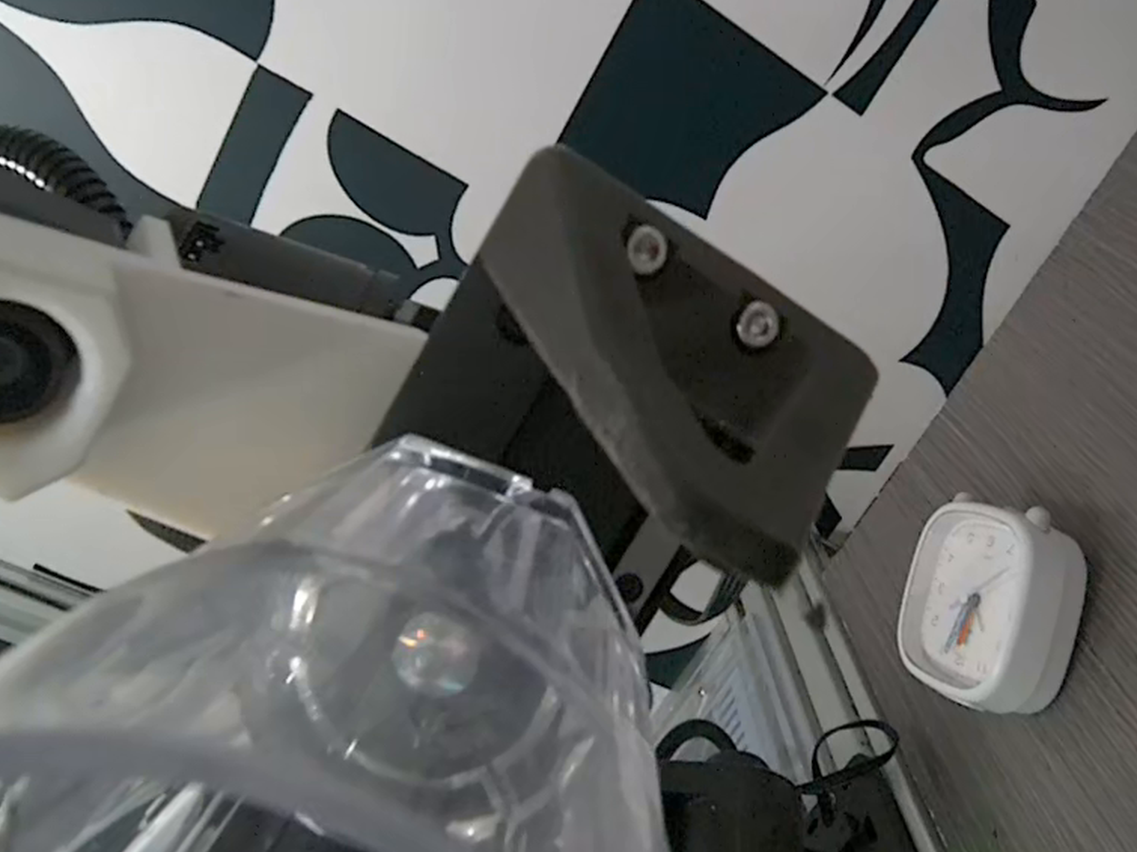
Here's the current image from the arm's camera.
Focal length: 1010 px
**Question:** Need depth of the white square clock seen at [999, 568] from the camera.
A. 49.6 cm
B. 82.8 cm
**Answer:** A

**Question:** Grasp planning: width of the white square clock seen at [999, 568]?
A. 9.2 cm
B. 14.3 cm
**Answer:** A

